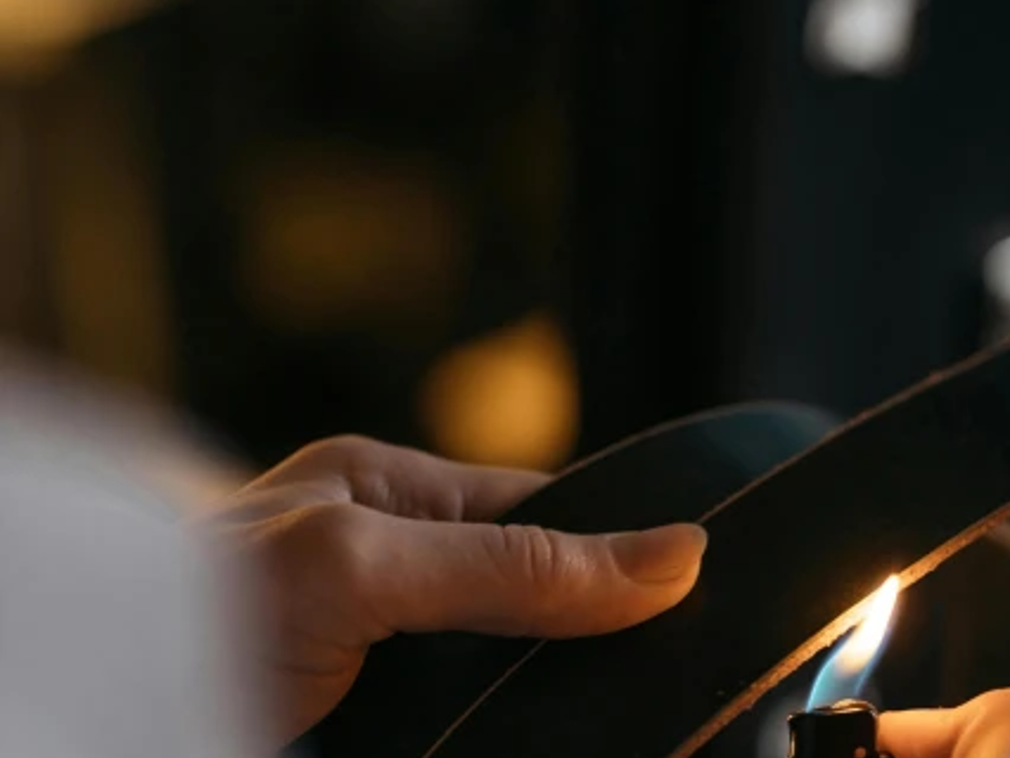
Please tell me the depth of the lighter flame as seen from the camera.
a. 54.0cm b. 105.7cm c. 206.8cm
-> a
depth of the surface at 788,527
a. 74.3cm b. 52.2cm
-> b
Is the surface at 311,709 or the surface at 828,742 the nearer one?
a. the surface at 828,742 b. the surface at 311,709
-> a
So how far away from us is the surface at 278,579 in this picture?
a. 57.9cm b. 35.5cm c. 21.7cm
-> a
